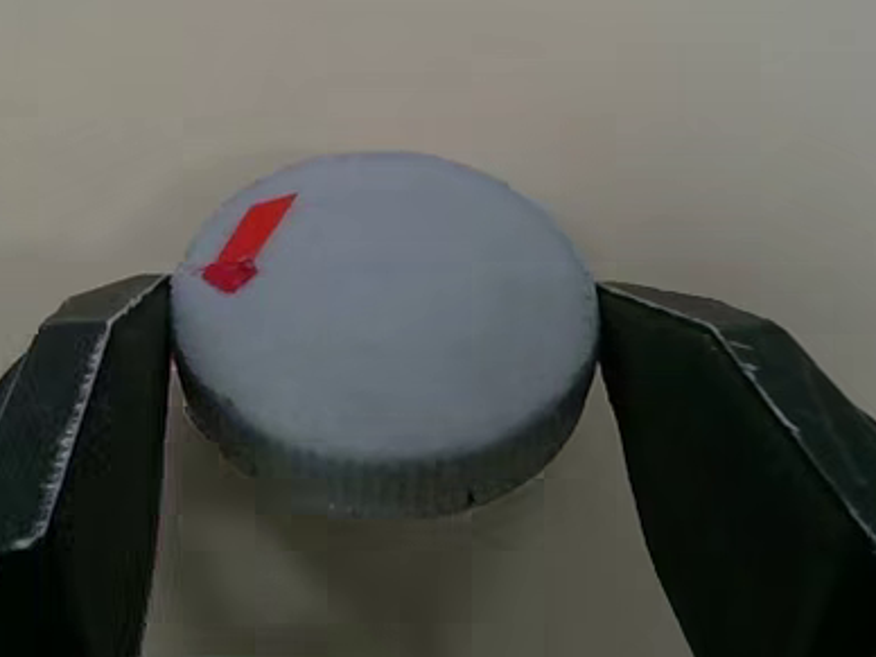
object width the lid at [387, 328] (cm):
4.3
